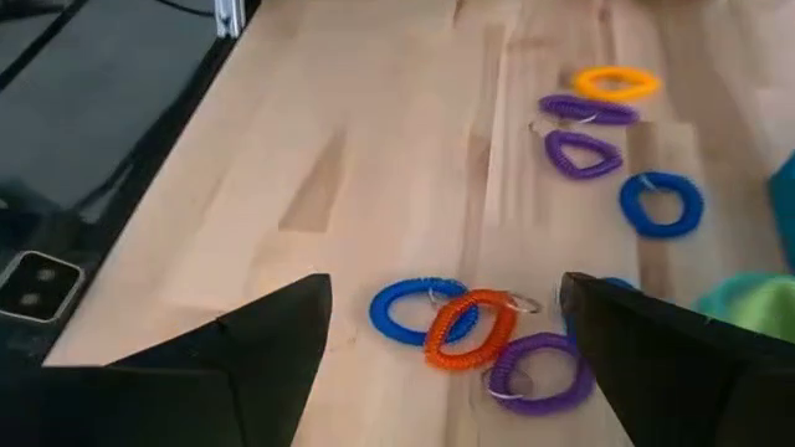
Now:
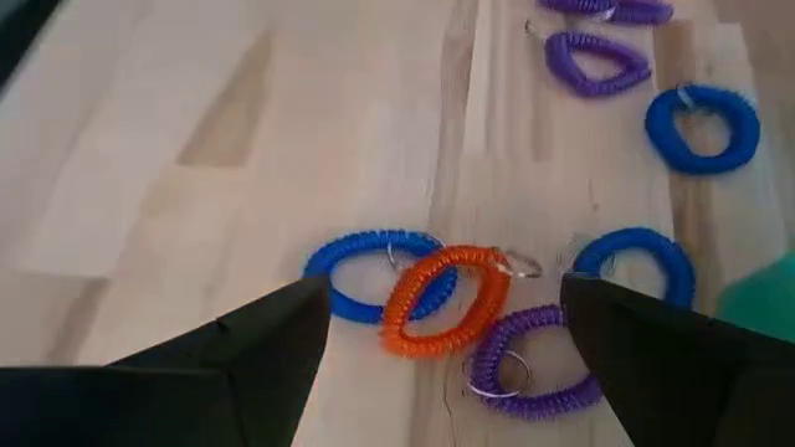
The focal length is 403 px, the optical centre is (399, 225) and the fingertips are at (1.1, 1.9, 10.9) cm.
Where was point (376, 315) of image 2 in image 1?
[421, 339]
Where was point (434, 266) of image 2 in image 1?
[462, 303]
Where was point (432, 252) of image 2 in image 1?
[461, 294]
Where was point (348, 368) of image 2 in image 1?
[399, 377]
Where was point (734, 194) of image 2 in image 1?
[685, 253]
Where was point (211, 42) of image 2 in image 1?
[301, 138]
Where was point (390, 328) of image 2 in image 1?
[431, 348]
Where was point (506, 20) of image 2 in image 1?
[515, 122]
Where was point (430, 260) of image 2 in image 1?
[459, 299]
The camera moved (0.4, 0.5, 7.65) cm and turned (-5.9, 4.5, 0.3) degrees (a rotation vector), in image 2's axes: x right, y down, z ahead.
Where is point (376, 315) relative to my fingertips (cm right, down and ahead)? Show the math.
Same point in image 1: (421, 339)
Lens distortion: small
With the camera's turn undone = (421, 339) rotated by (5.9, -4.5, -0.3) degrees = (390, 295)
Shift in y = 295 - 315 = -20 px
Pixels from centre = 295 - 225 = 70 px
Depth = (focal length × move down - pixels from centre × move ahead) / shift = (403 × 0.5 - 70 × 7.65) / (-20) = (201.5 - 535.5) / (-20) = -334 / (-20) = 16.7 cm
Right of the camera = (x - centre x) × depth / focal length = (376 - 399) × 16.7 / 403 = -1.0 cm
Down from the camera = (y - centre y) × depth / focal length = (315 - 225) × 16.7 / 403 = 3.7 cm
From the fingertips = (right, down, depth) - fingertips = (-1.0, 3.7, 16.7) - (1.1, 1.9, 10.9) = (-2.1, 1.8, 5.8) cm
Between the fingers? no
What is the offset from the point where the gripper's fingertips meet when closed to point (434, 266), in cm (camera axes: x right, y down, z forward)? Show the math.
Same point in image 1: (462, 303)
Lens distortion: small
With the camera's turn undone = (462, 303) rotated by (5.9, -4.5, -0.3) degrees = (430, 260)
Shift in y = 260 - 266 = -6 px, too small to triangulate
Depth by eye ≈ 16.9 cm
Right of the camera = (x - centre x) × depth / focal length = (434 - 399) × 16.9 / 403 = 1.5 cm
Down from the camera = (y - centre y) × depth / focal length = (266 - 225) × 16.9 / 403 = 1.7 cm
From the fingertips = (right, down, depth) - fingertips = (1.5, 1.7, 16.9) - (1.1, 1.9, 10.9) = (0.4, -0.2, 6.0) cm
Between the fingers? no
